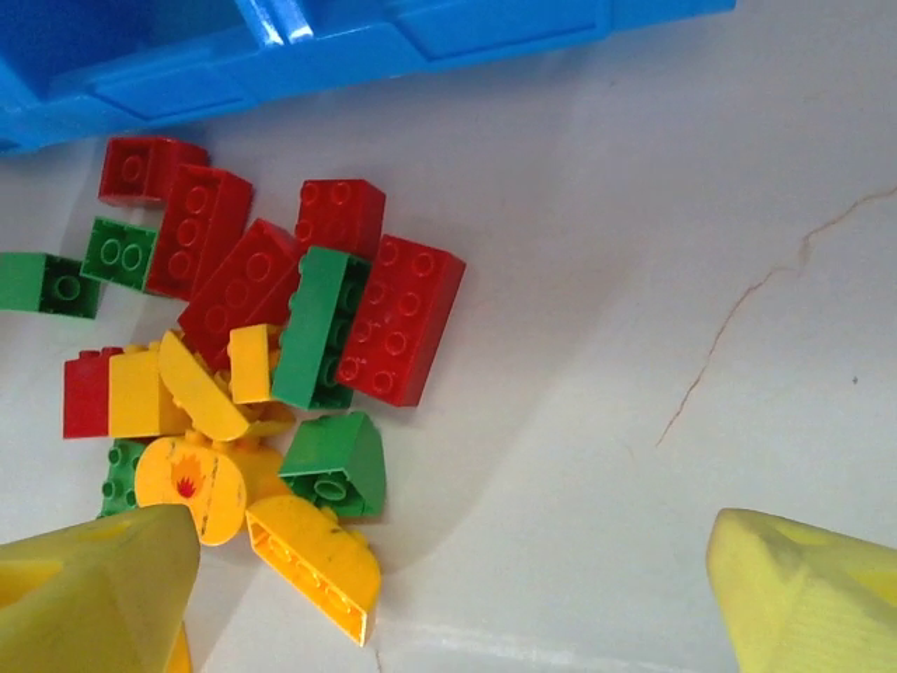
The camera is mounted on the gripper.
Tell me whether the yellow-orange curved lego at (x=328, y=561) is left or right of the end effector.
Left, that's it.

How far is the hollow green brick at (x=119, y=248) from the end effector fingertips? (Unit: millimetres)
The gap is 258 millimetres.

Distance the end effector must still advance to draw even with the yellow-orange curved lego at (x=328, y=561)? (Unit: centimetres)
7.6 centimetres along the approach axis.

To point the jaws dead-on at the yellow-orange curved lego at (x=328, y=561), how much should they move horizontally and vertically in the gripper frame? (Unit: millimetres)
You'd move 46 millimetres left and 94 millimetres down.

